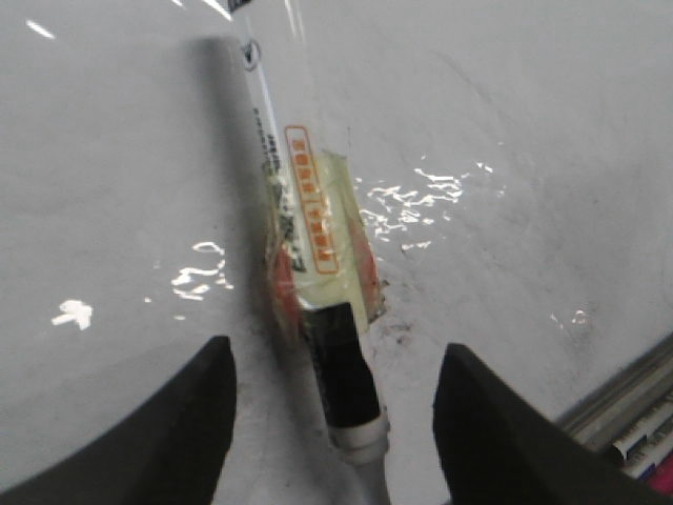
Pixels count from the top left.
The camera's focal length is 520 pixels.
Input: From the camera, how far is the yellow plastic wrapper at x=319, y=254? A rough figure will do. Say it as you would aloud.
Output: twelve centimetres
